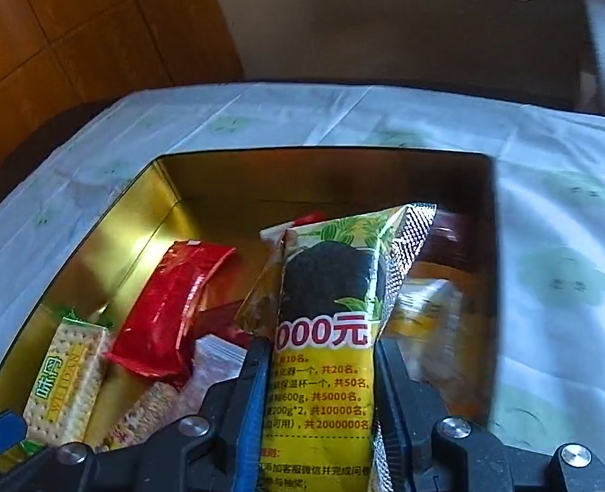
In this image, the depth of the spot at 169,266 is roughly 27.8 cm.
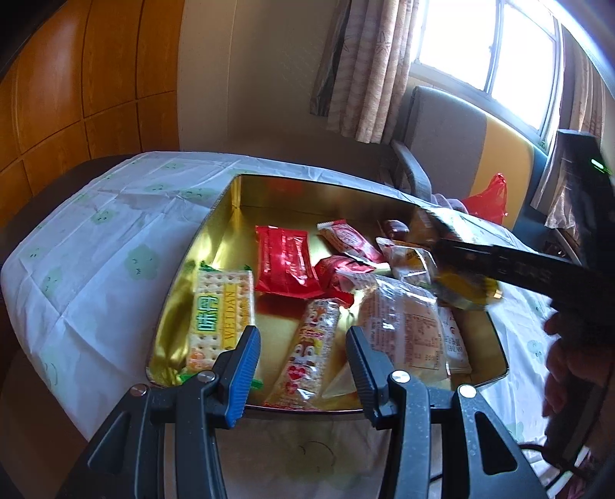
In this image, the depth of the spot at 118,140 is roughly 85.4 cm.
